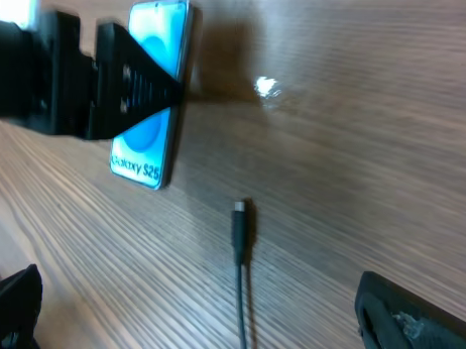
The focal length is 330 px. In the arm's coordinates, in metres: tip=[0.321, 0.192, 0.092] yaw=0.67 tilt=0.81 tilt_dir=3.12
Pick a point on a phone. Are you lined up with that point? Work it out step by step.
Phone: pixel (158, 17)
Going straight down, the gripper lands at: (323, 239)
Offset right in the picture ≈ -0.122 m
Offset up in the picture ≈ 0.159 m
Picture right, in the arm's axes = (cos(yaw), sin(yaw)) = (cos(0.67), sin(0.67)) = (0.784, 0.621)
Picture up, in the arm's axes = (-sin(yaw), cos(yaw)) = (-0.621, 0.784)
Move = offset right · picture right + offset up · picture up = -0.122 · (0.784, 0.621) + 0.159 · (-0.621, 0.784) = (-0.194, 0.049) m
Goal = tip + move = (0.321, 0.192) + (-0.194, 0.049) = (0.127, 0.241) m
Distance to move = √((-0.194)² + 0.049²) = 0.200 m
Lined up (within 0.02 m)? 0.200 ≥ 0.02, so no
